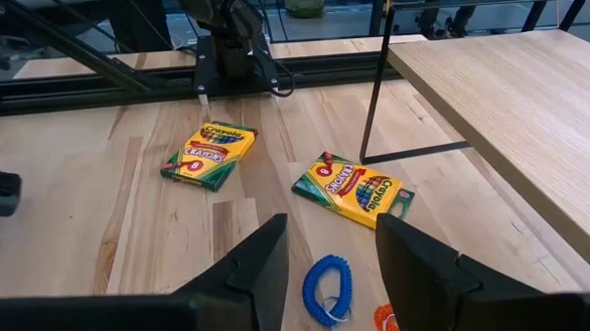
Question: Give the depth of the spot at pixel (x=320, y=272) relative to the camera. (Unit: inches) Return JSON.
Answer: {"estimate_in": 11.2}

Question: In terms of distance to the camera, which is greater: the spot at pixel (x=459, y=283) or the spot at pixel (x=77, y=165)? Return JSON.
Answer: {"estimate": "spot at pixel (x=77, y=165)"}

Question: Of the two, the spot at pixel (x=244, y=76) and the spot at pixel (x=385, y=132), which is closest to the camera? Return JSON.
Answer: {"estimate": "spot at pixel (x=385, y=132)"}

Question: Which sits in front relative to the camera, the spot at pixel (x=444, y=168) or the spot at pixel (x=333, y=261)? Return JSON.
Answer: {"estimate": "spot at pixel (x=333, y=261)"}

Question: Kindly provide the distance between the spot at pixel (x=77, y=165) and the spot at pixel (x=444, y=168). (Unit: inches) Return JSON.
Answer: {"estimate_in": 17.2}

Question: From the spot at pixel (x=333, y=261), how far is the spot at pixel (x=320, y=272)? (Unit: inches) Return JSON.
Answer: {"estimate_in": 0.6}

